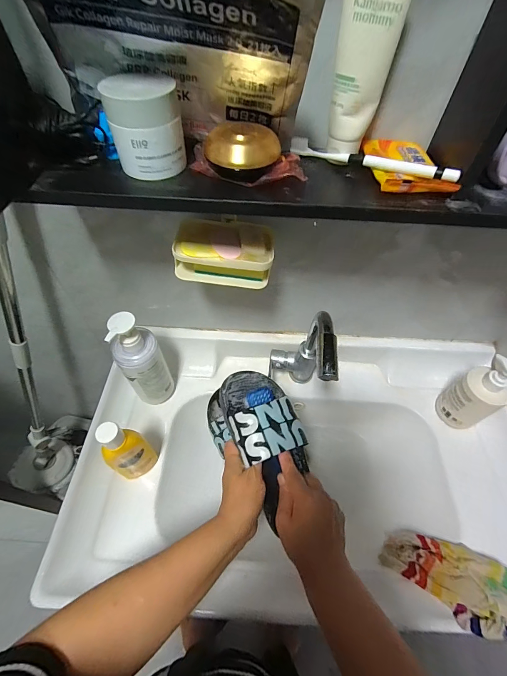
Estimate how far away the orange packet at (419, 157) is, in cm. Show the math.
Endpoints: (363, 144), (459, 187)
True size ≈ 11.4 cm
Size in the image = √((459 - 363)² + (187 - 144)²) = 105 px
Focal length ≈ 310 px
Depth = focal length · true size / size in the image = 310 · 11.4 / 105 = 33.7 cm
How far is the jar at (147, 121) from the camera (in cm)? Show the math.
Endpoints: (141, 74), (141, 180)
True size ≈ 10.8 cm
Size in the image = 180 - 74 = 106 px
Depth = focal length · true size / size in the image = 310 · 10.8 / 106 = 31.6 cm
